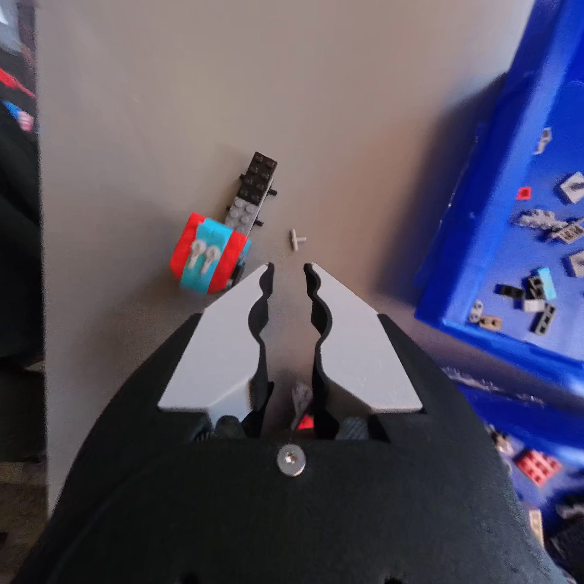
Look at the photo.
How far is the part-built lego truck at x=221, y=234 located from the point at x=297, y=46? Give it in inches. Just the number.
5.9
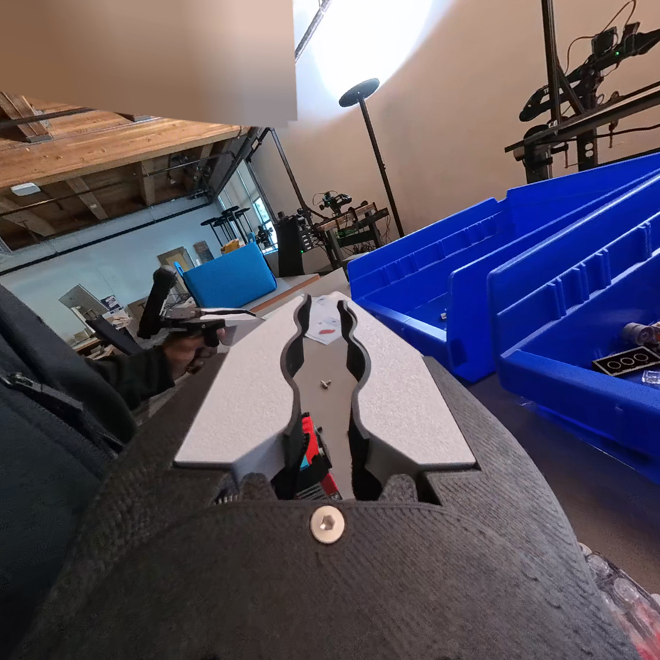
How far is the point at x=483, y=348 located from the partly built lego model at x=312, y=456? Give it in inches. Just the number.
6.2
